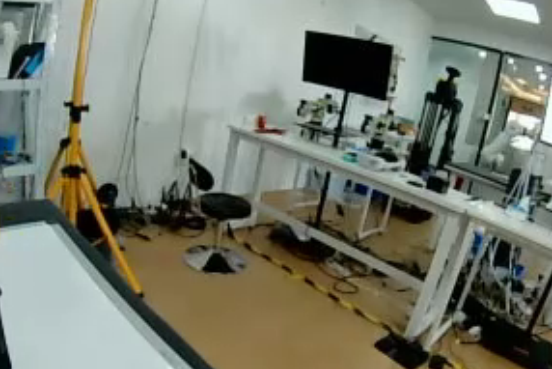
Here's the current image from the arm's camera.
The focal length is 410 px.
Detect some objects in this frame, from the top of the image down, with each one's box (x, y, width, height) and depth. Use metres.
black monitor: [303, 31, 89, 69], 2.350 m
white desk: [222, 126, 247, 214], 1.888 m
black stool: [185, 160, 66, 114], 2.095 m

